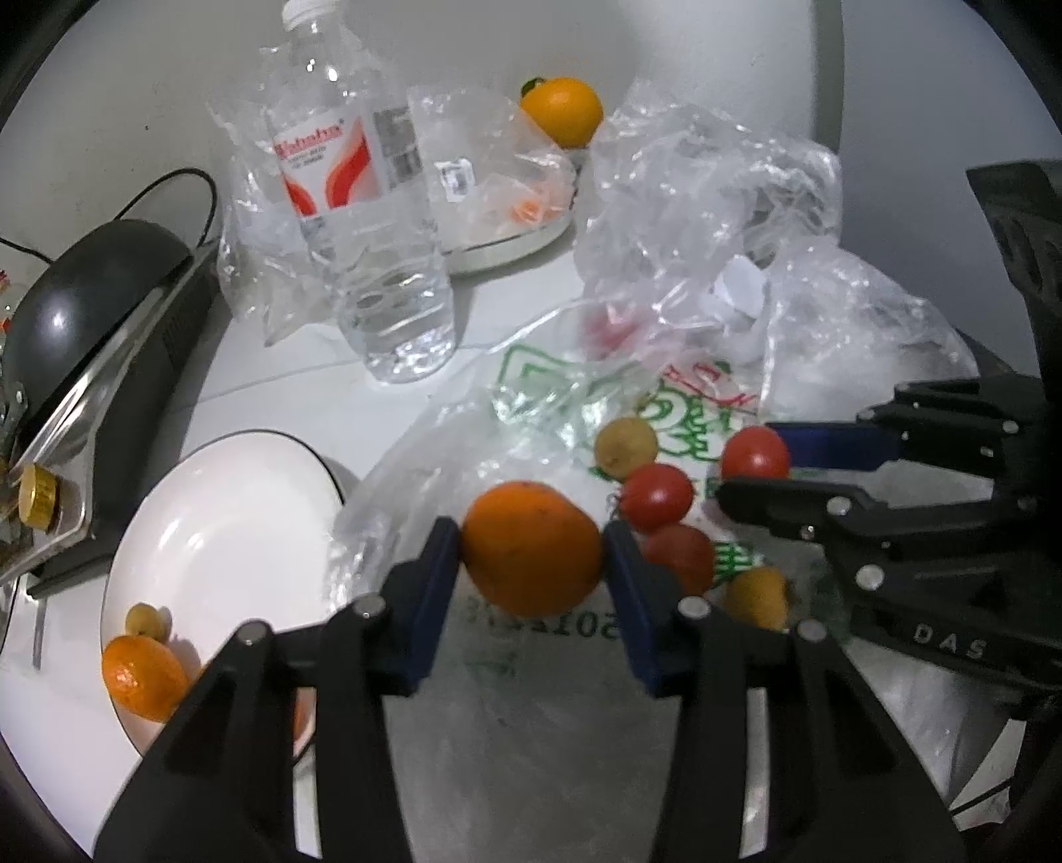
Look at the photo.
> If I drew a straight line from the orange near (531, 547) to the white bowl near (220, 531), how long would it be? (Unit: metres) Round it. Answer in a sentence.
A string stretched from the orange near (531, 547) to the white bowl near (220, 531) would measure 0.18 metres.
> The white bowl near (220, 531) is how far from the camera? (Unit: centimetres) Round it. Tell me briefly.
The depth of the white bowl near (220, 531) is 17 centimetres.
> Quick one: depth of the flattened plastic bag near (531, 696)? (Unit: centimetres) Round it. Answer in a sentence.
The range from the camera to the flattened plastic bag near (531, 696) is 12 centimetres.
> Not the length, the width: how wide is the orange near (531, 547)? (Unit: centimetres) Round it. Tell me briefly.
The orange near (531, 547) is approximately 4 centimetres in width.
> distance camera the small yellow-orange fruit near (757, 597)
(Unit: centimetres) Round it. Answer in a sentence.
In camera coordinates, the small yellow-orange fruit near (757, 597) has a depth of 11 centimetres.
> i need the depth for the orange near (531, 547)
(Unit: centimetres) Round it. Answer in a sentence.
In camera coordinates, the orange near (531, 547) has a depth of 10 centimetres.
